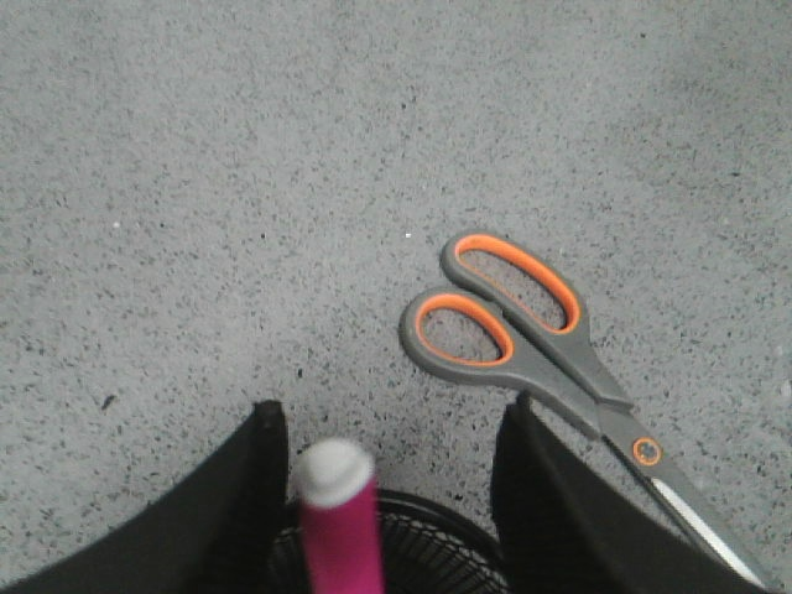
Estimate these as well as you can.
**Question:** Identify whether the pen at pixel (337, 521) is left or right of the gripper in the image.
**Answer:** Left

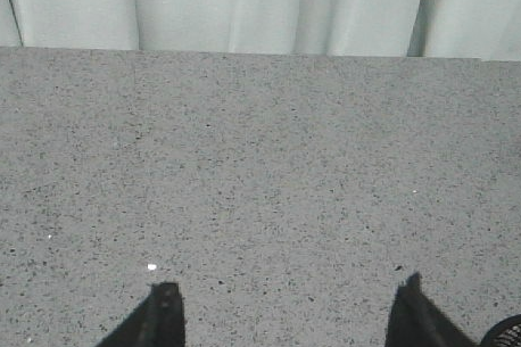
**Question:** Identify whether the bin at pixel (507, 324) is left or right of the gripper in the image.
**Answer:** Right

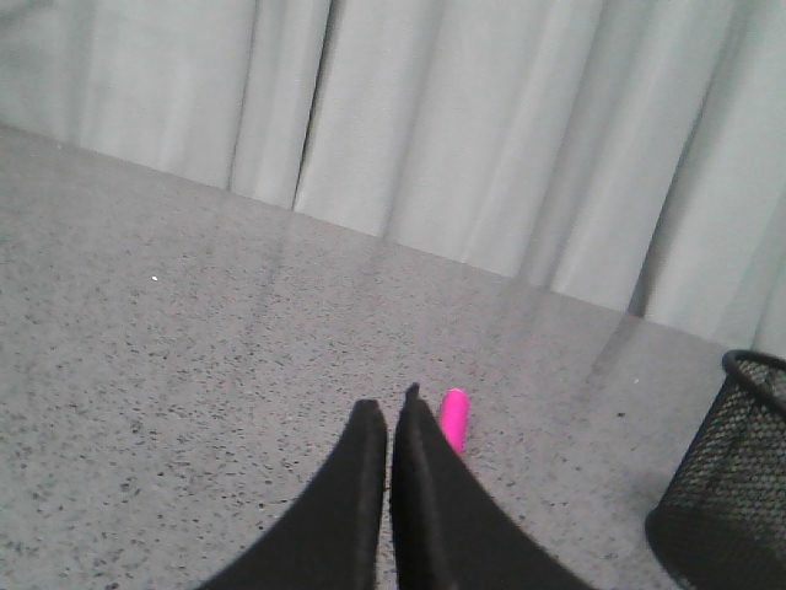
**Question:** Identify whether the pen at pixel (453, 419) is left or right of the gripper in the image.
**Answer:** Right

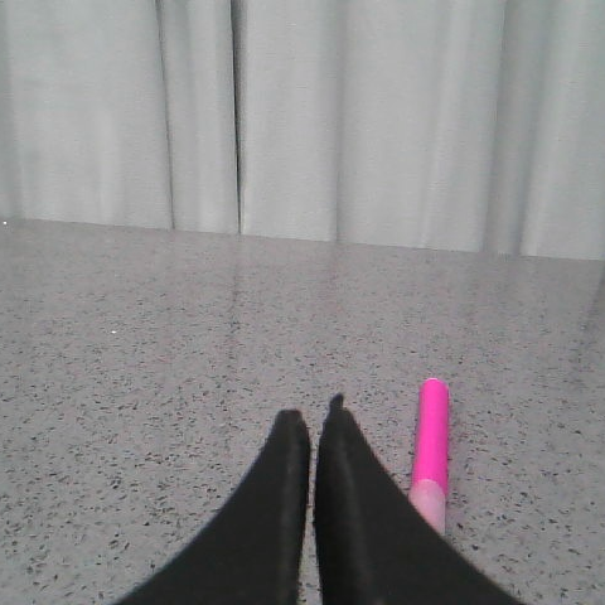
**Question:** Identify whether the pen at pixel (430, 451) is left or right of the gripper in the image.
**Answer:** Right

